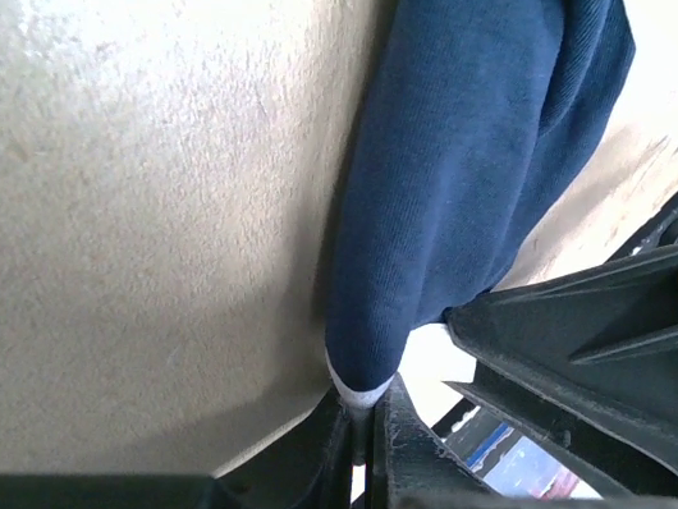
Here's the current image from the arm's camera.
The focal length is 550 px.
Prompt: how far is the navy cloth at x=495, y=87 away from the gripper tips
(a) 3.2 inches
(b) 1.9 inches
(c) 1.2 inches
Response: a

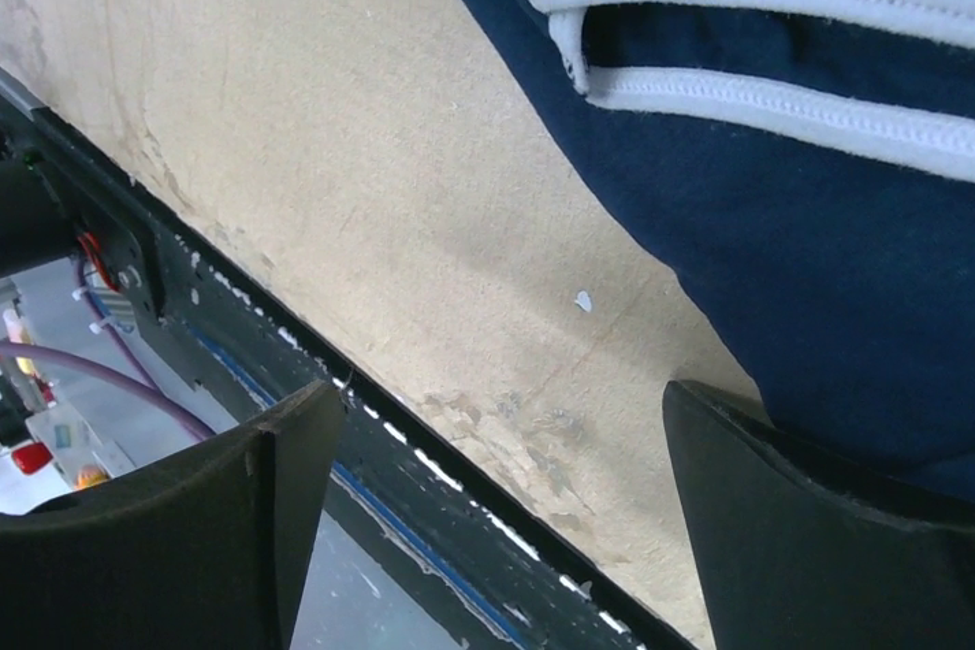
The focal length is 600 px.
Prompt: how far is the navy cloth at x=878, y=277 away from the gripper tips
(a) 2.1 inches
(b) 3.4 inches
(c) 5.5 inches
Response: b

